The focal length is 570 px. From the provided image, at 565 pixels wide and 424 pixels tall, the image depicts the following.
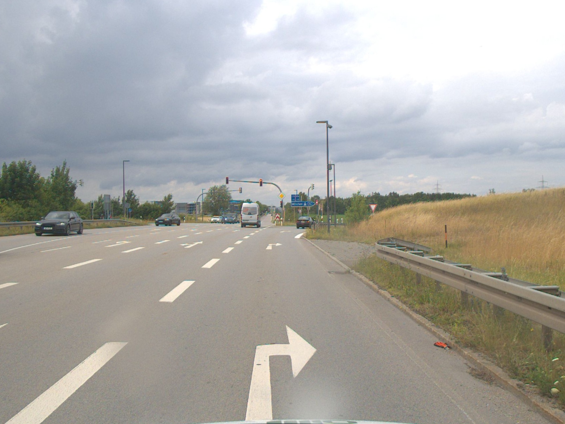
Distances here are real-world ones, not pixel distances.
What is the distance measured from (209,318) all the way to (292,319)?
4.19 feet

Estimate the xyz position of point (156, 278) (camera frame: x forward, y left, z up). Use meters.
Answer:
(13.74, 3.02, -1.52)

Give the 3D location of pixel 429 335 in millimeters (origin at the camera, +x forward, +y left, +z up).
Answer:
(7508, -1933, -1541)

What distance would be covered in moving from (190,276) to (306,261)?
573cm

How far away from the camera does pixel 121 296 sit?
1075 cm

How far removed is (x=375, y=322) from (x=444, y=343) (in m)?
1.66

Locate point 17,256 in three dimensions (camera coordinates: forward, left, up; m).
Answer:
(20.11, 9.34, -1.50)

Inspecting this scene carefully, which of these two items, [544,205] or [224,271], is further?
[544,205]

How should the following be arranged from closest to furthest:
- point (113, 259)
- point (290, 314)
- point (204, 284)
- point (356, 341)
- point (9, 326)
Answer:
1. point (356, 341)
2. point (9, 326)
3. point (290, 314)
4. point (204, 284)
5. point (113, 259)

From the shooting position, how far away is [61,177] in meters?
57.6

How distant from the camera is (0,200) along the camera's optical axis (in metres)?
49.8

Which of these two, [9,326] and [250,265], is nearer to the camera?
[9,326]

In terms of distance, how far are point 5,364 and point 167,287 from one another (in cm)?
609

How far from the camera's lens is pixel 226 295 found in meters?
11.0

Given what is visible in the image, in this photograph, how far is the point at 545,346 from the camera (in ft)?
20.0

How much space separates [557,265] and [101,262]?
13111mm

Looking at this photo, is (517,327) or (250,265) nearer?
(517,327)

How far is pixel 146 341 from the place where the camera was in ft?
23.3

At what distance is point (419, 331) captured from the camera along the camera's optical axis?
781cm

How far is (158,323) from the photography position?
8165 millimetres

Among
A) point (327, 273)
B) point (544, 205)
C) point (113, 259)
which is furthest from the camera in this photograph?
point (544, 205)

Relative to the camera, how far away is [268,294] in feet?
36.7

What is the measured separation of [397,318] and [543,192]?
4822cm
